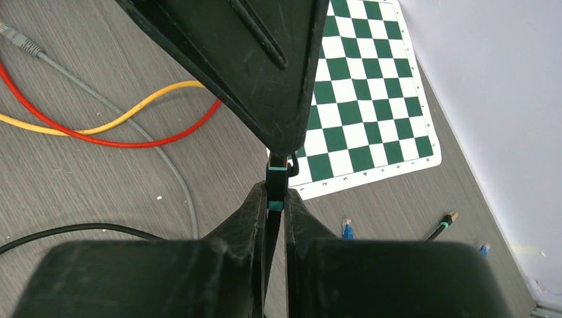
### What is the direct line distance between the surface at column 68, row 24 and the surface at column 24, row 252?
0.246 m

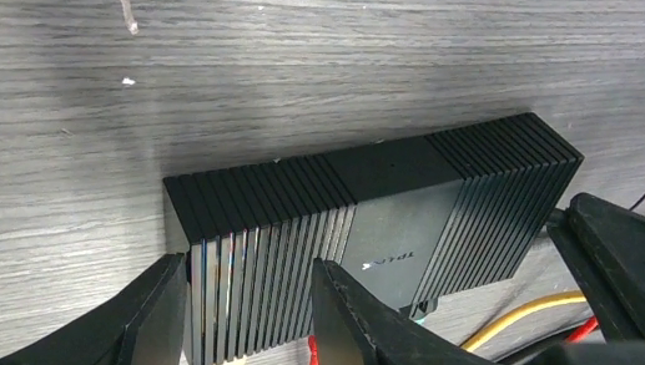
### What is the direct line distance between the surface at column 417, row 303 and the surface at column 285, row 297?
0.077 m

